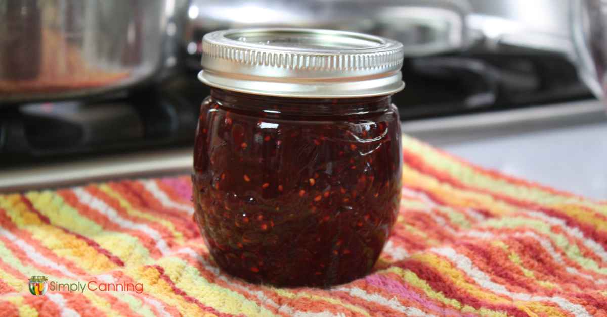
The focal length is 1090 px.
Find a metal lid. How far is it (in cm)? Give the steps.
Location: (301, 63)
Endpoints: (203, 57), (400, 66)
Span in the image = √((400 - 203)² + (66 - 57)²) = 197 px
Real span ≈ 7.2 cm
Distance from the camera = focal length · real span / span in the image = 1090 · 7.2 / 197 = 39.8 cm
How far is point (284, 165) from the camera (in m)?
0.393
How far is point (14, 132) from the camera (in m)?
0.526
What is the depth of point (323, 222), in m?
0.401
